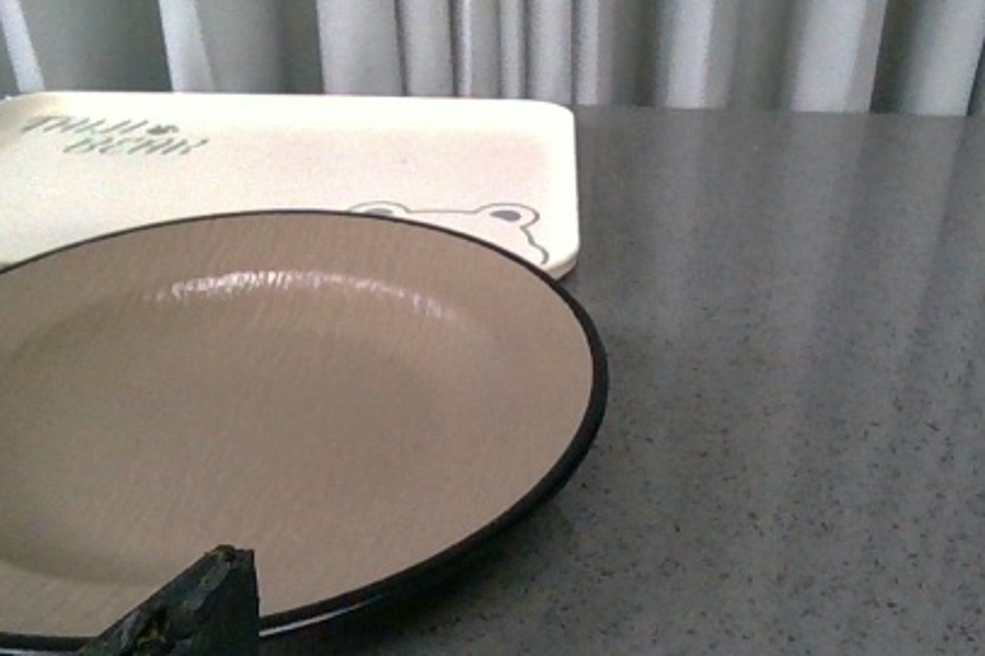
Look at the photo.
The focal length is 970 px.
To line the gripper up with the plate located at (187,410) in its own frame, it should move 129 mm left and 104 mm down.
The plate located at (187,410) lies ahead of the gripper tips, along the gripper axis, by 191 mm.
